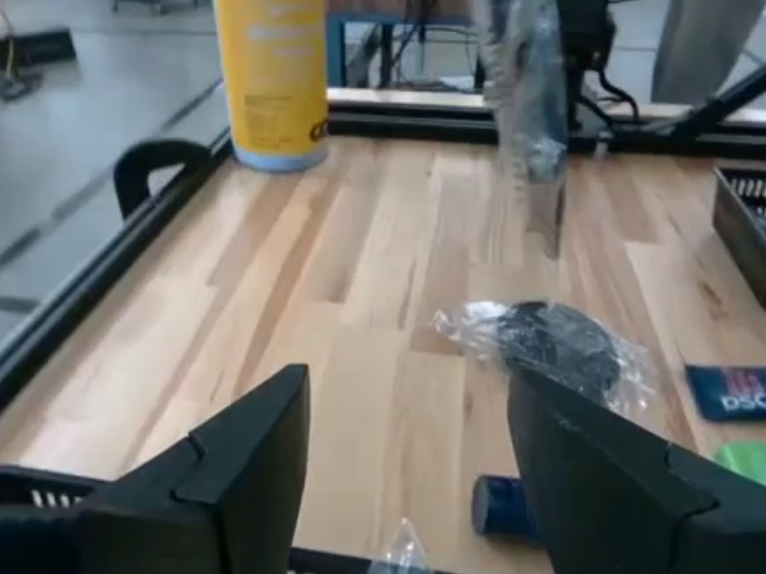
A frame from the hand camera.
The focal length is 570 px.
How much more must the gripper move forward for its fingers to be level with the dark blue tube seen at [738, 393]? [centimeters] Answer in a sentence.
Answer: The remaining forward travel before the fingers are even with the dark blue tube seen at [738, 393] is 20.4 centimetres.
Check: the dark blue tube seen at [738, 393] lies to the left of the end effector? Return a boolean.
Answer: false
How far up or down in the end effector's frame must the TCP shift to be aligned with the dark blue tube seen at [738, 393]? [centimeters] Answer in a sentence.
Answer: The up/down offset of the dark blue tube seen at [738, 393] from the tool axis, in the end effector's frame, is 11.0 centimetres down.
